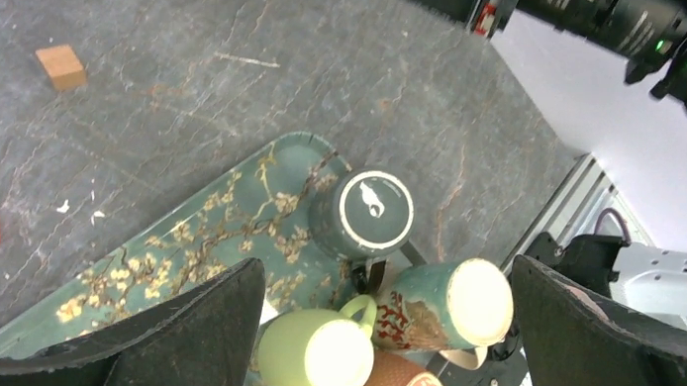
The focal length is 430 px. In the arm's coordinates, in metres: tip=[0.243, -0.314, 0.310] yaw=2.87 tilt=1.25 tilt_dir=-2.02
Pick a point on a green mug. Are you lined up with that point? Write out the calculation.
Green mug: at (316, 346)
Going straight down, the gripper lands at: (237, 322)
Error right in the picture ≈ 0.042 m
Error up in the picture ≈ -0.024 m
Picture right, in the arm's axes = (cos(yaw), sin(yaw)) = (cos(2.87), sin(2.87)) = (-0.963, 0.268)
Picture up, in the arm's axes = (-sin(yaw), cos(yaw)) = (-0.268, -0.963)
Move = error right × picture right + error up × picture up = 0.042 × (-0.963, 0.268) + (-0.024) × (-0.268, -0.963) = (-0.034, 0.034) m
New position = tip + move = (0.243, -0.314) + (-0.034, 0.034) = (0.209, -0.280) m
Distance to move = √((-0.034)² + 0.034²) = 0.048 m
Lined up (within 0.02 m)? 0.048 ≥ 0.02, so no
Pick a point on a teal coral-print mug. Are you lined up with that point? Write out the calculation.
Teal coral-print mug: at (444, 304)
Going straight down, the gripper lands at: (237, 322)
Error right in the picture ≈ 0.139 m
Error up in the picture ≈ 0.010 m
Picture right, in the arm's axes = (cos(yaw), sin(yaw)) = (cos(2.87), sin(2.87)) = (-0.963, 0.268)
Picture up, in the arm's axes = (-sin(yaw), cos(yaw)) = (-0.268, -0.963)
Move = error right × picture right + error up × picture up = 0.139 × (-0.963, 0.268) + 0.010 × (-0.268, -0.963) = (-0.137, 0.028) m
New position = tip + move = (0.243, -0.314) + (-0.137, 0.028) = (0.106, -0.286) m
Distance to move = √((-0.137)² + 0.028²) = 0.140 m
Lined up (within 0.02 m)? 0.140 ≥ 0.02, so no
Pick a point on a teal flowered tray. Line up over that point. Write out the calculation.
Teal flowered tray: at (241, 220)
Going straight down, the gripper lands at: (237, 322)
Error right in the picture ≈ -0.007 m
Error up in the picture ≈ 0.097 m
Picture right, in the arm's axes = (cos(yaw), sin(yaw)) = (cos(2.87), sin(2.87)) = (-0.963, 0.268)
Picture up, in the arm's axes = (-sin(yaw), cos(yaw)) = (-0.268, -0.963)
Move = error right × picture right + error up × picture up = -0.007 × (-0.963, 0.268) + 0.097 × (-0.268, -0.963) = (-0.019, -0.095) m
New position = tip + move = (0.243, -0.314) + (-0.019, -0.095) = (0.224, -0.409) m
Distance to move = √((-0.019)² + (-0.095)²) = 0.097 m
Lined up to begin with (within 0.02 m)? 0.097 ≥ 0.02, so no
